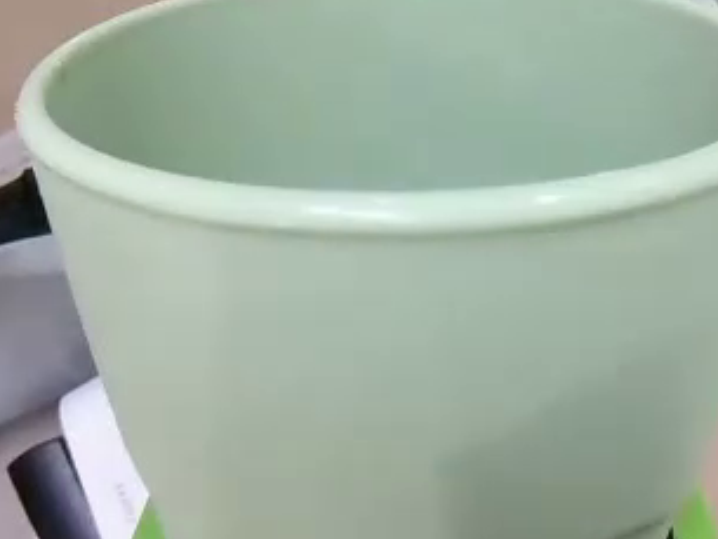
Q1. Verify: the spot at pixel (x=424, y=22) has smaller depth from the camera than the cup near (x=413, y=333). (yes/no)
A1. No.

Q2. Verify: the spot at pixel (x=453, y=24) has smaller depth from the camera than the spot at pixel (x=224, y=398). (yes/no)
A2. No.

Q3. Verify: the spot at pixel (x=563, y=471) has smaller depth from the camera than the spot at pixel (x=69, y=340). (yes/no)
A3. Yes.

